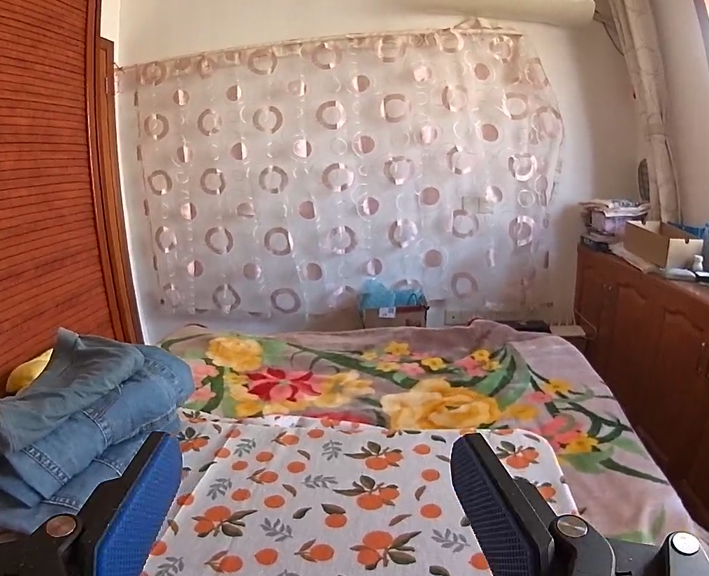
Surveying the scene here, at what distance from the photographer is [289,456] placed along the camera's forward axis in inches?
18.88

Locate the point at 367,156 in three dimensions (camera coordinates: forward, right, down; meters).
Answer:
(2.050, 0.070, -0.646)

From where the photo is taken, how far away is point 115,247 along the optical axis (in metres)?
1.310

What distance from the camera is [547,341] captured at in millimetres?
1422

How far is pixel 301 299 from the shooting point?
2232 mm

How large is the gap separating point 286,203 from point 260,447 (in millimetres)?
1753

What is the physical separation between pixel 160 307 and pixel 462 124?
189.2 cm

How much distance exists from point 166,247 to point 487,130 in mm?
1786

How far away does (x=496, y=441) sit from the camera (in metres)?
0.486

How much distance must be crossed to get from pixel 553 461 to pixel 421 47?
2023mm

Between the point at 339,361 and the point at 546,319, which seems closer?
the point at 339,361

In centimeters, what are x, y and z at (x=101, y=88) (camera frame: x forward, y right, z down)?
(116.5, -82.9, -70.0)

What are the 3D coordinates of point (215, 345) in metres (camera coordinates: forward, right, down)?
(1.408, -0.472, 0.194)

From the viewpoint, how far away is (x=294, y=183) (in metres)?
2.093

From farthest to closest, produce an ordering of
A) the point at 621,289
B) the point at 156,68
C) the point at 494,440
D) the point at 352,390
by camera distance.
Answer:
the point at 156,68 > the point at 621,289 > the point at 352,390 > the point at 494,440

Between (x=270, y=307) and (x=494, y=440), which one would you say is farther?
(x=270, y=307)

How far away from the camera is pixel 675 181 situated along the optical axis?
1.611 meters

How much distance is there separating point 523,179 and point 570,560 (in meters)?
2.194

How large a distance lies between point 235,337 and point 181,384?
39.69 inches

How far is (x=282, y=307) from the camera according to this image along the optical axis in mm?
2243

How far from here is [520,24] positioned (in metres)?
1.841

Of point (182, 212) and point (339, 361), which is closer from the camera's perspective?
point (339, 361)

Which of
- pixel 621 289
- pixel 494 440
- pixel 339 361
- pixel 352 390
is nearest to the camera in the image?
pixel 494 440
